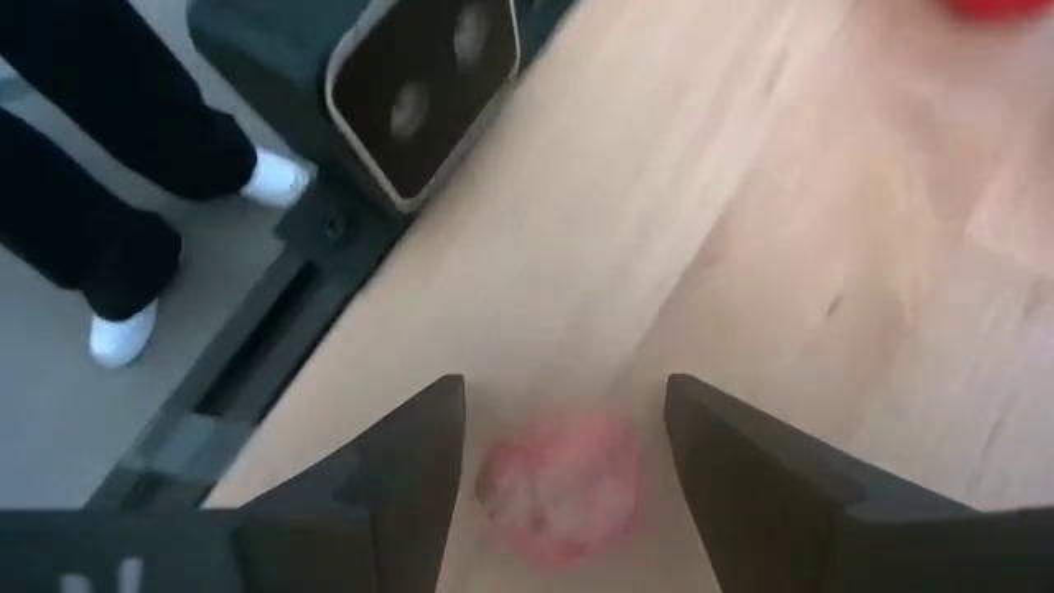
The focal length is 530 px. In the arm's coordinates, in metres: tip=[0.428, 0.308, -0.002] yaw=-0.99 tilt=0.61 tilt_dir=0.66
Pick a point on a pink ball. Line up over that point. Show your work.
Pink ball: pixel (560, 478)
Going straight down, the gripper lands at: (574, 391)
Offset right in the picture: about -0.003 m
Offset up in the picture: about -0.018 m
Picture right, in the arm's axes = (cos(yaw), sin(yaw)) = (cos(-0.99), sin(-0.99)) = (0.549, -0.836)
Picture up, in the arm's axes = (-sin(yaw), cos(yaw)) = (0.836, 0.549)
Move = offset right * picture right + offset up * picture up = -0.003 * (0.549, -0.836) + (-0.018) * (0.836, 0.549) = (-0.017, -0.007) m
New position = tip + move = (0.428, 0.308) + (-0.017, -0.007) = (0.411, 0.301) m
Length of the move = sqrt((-0.017)^2 + (-0.007)^2) = 0.018 m
Lined up already (within 0.02 m)? 0.018 < 0.02, so yes
